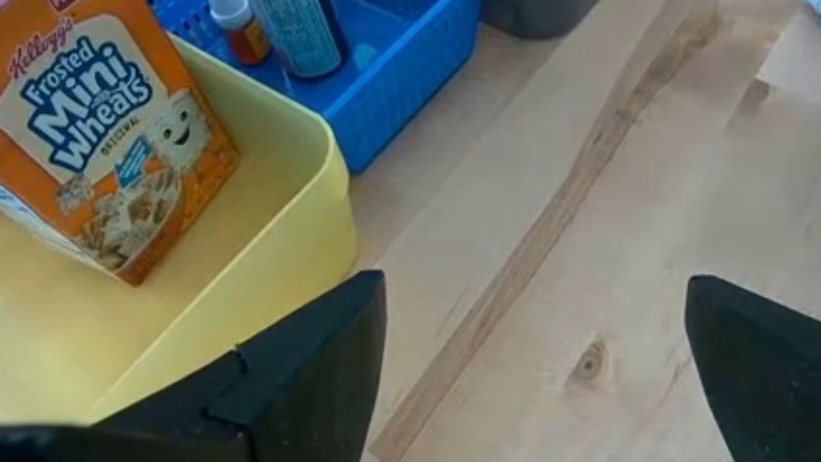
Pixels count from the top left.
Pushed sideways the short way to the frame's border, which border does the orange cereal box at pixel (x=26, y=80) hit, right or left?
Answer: Left
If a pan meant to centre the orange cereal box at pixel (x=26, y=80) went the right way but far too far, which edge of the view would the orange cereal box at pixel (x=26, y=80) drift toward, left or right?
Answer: Right
